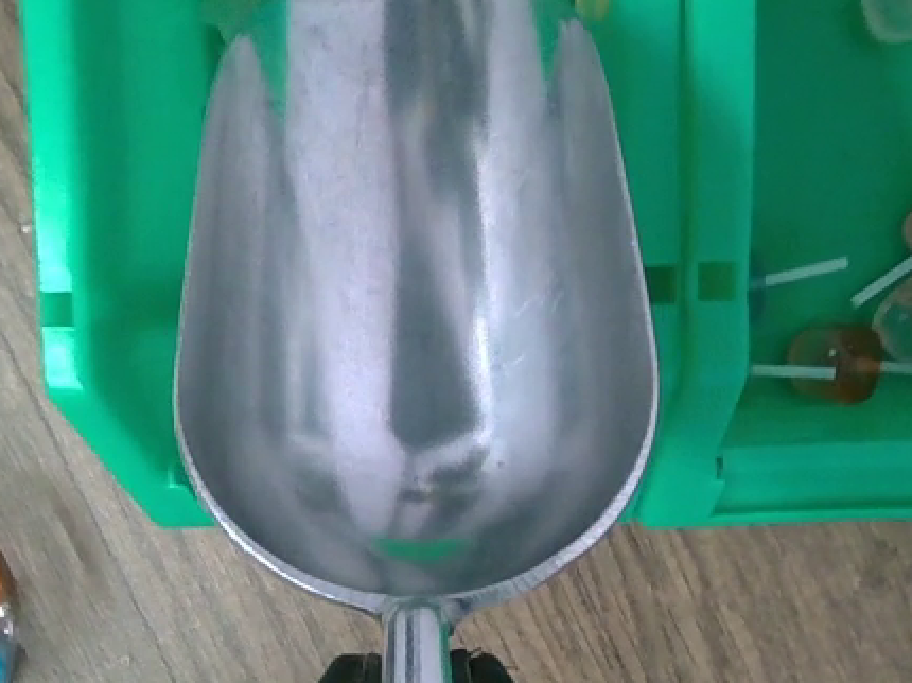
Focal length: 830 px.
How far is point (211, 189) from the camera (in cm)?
11.3
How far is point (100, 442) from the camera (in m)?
0.176
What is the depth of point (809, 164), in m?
0.212
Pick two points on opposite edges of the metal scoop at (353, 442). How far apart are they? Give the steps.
Real span ≈ 5.4 cm
Opposite edges: (179, 442), (652, 442)
Apparent span = 652 - 179 = 473 px
